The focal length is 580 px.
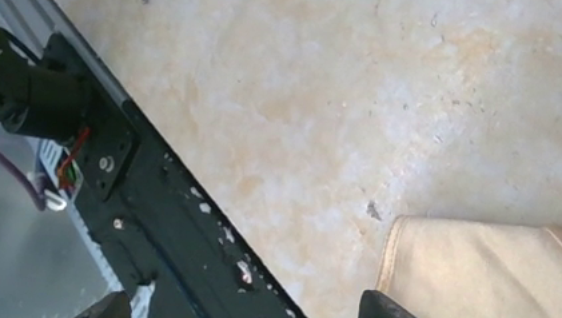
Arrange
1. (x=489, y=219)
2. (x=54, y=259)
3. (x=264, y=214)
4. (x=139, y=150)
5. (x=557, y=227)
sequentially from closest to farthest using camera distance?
(x=557, y=227) → (x=489, y=219) → (x=264, y=214) → (x=139, y=150) → (x=54, y=259)

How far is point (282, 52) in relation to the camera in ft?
1.271

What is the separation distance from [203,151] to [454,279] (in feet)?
0.721

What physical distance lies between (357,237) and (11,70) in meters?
0.315

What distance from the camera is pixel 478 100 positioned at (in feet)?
0.964

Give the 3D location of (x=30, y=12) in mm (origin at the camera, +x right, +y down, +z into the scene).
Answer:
(-280, -162, 651)

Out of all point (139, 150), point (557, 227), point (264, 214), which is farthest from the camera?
point (139, 150)

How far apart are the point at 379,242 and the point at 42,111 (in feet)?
1.046

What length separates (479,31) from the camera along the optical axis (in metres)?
0.299

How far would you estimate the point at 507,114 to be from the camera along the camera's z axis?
0.283m

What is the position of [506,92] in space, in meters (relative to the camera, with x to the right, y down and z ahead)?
(0.108, -0.031, 0.285)

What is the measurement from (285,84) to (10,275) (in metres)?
0.415

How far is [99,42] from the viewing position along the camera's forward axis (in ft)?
1.796

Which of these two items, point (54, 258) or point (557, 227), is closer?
point (557, 227)

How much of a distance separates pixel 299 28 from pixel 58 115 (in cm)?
24.1

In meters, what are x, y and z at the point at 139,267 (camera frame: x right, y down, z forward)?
(-0.114, 0.087, 0.453)

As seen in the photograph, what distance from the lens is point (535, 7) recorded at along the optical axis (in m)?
0.282

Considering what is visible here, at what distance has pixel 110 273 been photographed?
0.480 meters

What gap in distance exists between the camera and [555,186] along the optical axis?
0.263 metres

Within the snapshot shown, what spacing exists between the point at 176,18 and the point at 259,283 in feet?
0.743

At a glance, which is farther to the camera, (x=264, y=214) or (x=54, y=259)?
(x=54, y=259)

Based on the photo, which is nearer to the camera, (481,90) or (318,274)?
(481,90)

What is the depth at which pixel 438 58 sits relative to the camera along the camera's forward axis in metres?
0.311
